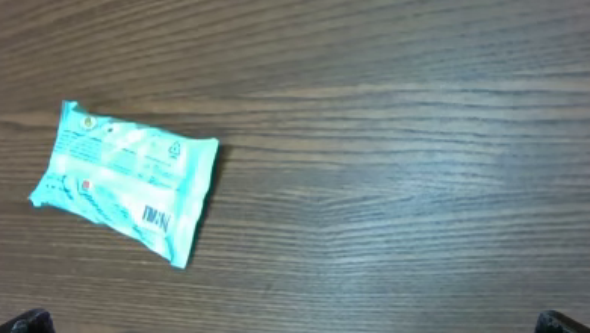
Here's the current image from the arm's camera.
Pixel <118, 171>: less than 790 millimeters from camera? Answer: Yes.
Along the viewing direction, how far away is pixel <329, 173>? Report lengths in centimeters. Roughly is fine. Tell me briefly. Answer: In this image, the depth of pixel <329, 173> is roughly 32 centimeters.
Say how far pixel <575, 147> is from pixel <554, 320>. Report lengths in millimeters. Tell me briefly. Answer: Straight-line distance, pixel <575, 147> to pixel <554, 320>: 228 millimeters.
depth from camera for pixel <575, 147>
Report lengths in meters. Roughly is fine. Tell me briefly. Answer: From the lens, pixel <575, 147> is about 0.28 meters away.
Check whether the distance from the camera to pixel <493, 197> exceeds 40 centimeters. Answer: No.
